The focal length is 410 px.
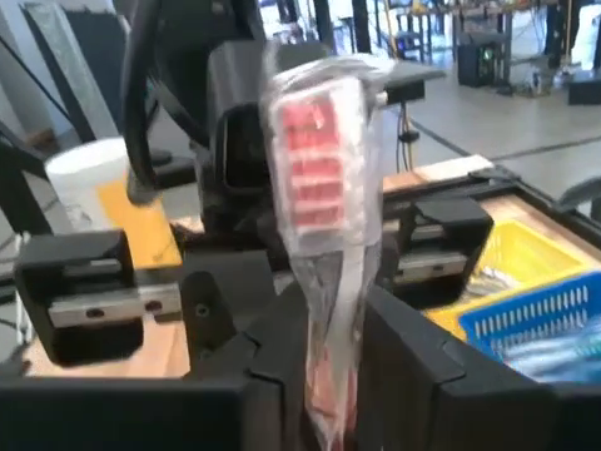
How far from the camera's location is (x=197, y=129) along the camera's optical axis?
7.86 inches

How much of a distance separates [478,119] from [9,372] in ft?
12.769

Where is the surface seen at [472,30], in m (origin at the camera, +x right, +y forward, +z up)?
(1.954, 4.605, 2.208)

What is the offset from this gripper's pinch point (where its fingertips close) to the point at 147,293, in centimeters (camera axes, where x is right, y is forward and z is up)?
(-6.8, 4.4, -0.6)

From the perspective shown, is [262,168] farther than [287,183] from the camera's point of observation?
Yes

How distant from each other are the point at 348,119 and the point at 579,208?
597mm

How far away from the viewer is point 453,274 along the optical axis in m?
0.188

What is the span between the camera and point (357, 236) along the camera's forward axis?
0.311 ft

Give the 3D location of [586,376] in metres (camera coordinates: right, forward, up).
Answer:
(0.221, 0.311, -0.117)

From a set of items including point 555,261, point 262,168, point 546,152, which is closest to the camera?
point 262,168

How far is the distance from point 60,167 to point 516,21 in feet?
17.871

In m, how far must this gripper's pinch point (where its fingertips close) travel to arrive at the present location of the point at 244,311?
0.043

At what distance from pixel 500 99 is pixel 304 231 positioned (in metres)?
4.621

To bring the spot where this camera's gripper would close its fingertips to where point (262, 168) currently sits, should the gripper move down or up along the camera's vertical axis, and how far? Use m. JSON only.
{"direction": "up", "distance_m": 0.042}

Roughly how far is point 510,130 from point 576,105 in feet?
2.645

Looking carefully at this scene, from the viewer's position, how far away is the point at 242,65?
14.1cm

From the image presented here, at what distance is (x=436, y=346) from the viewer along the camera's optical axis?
6.9 centimetres

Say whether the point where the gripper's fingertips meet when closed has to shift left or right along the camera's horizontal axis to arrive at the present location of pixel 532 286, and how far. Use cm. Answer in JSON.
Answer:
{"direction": "right", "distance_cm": 19.8}

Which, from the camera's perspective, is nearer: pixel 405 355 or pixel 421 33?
pixel 405 355

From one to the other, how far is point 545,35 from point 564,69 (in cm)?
44.6

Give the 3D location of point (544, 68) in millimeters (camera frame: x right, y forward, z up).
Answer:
(2495, 4148, 1609)

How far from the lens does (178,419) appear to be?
1.37 inches

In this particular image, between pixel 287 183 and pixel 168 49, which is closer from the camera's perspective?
pixel 287 183

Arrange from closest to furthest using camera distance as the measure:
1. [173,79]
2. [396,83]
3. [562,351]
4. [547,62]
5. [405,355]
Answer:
[405,355]
[173,79]
[562,351]
[396,83]
[547,62]

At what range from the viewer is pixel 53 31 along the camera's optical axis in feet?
12.071

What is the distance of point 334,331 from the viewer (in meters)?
0.099

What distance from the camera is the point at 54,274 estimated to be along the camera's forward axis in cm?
14.1
